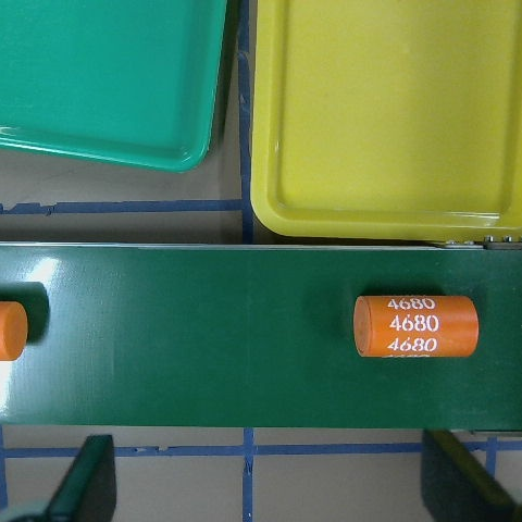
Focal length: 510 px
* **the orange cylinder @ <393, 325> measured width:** 0.045 m
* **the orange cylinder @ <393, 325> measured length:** 0.090 m
